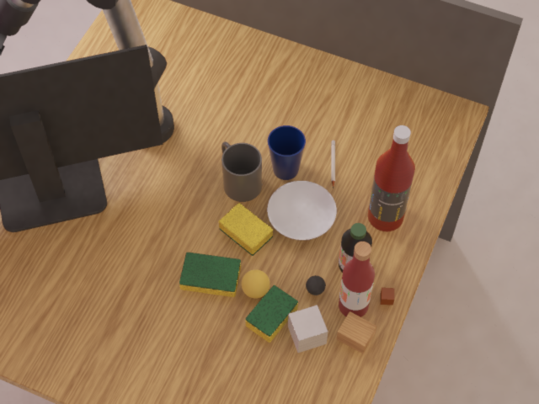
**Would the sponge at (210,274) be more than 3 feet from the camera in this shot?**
Yes

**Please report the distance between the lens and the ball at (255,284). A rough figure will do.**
6 feet

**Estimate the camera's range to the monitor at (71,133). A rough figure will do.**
6 feet

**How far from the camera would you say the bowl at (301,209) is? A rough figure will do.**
7 feet

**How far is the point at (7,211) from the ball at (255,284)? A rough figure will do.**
2 feet

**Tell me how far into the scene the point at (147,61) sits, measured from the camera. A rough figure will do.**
6 feet

